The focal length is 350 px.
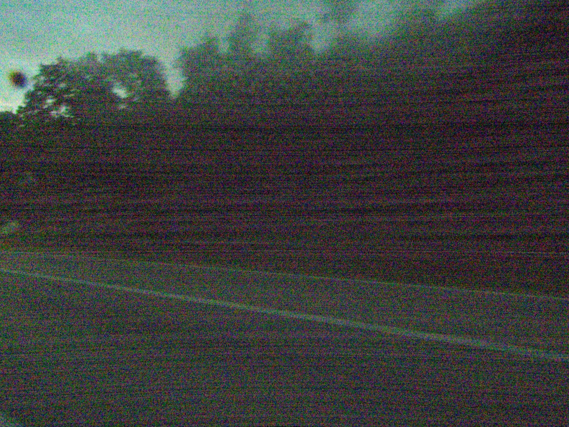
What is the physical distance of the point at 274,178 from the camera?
16791mm

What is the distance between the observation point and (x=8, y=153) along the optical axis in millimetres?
33038

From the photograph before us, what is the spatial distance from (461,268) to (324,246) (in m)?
4.63

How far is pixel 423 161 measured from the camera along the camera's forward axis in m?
13.2

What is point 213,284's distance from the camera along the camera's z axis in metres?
8.50

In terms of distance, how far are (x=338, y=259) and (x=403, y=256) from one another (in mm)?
2133

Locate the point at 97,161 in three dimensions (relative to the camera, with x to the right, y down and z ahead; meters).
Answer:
(-13.33, -3.60, 24.94)

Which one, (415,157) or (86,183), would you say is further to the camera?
(86,183)

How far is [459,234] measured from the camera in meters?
12.1

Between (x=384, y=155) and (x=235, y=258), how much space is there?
7.01 m

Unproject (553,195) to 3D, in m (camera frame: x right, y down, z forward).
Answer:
(8.44, -0.55, 11.03)

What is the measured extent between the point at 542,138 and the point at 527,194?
1.82 meters

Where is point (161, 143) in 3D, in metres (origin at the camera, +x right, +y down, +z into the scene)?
(-7.71, -4.25, 22.00)

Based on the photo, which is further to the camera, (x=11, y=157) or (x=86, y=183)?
(x=11, y=157)

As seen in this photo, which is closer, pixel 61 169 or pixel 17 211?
pixel 61 169

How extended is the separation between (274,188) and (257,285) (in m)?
8.65

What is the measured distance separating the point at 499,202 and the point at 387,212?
12.4 ft

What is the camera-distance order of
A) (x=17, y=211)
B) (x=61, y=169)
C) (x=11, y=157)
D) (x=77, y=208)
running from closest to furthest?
(x=77, y=208) → (x=61, y=169) → (x=17, y=211) → (x=11, y=157)

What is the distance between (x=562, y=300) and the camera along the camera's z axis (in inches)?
264

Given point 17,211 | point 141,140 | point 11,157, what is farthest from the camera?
point 11,157

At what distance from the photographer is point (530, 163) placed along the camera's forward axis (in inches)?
454

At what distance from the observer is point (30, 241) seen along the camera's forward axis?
807 inches

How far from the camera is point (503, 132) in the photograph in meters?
11.9
